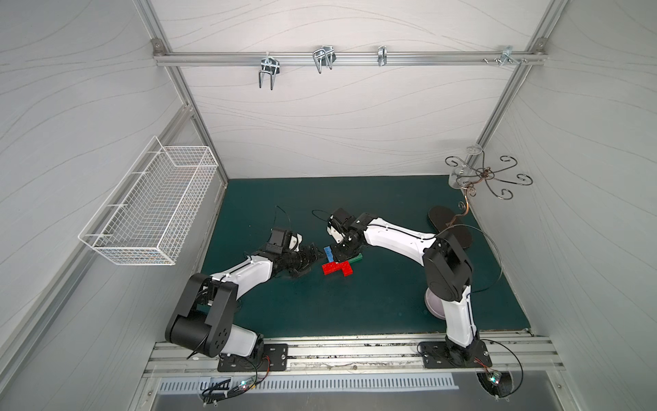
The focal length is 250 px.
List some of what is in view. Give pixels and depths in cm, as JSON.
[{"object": "white wire basket", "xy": [150, 214], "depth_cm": 70.3}, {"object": "right controller board", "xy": [499, 384], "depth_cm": 73.6}, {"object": "copper jewelry stand", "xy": [454, 228], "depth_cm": 104.0}, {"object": "left controller board with wires", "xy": [211, 391], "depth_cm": 69.5}]
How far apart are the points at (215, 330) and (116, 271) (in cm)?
41.2
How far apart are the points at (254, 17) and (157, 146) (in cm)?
49.2
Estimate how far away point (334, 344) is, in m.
0.79
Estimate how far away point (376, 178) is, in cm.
127.9
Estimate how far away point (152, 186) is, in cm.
73.0
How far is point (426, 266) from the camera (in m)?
0.52
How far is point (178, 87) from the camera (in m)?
0.88
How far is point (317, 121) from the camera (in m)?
1.03
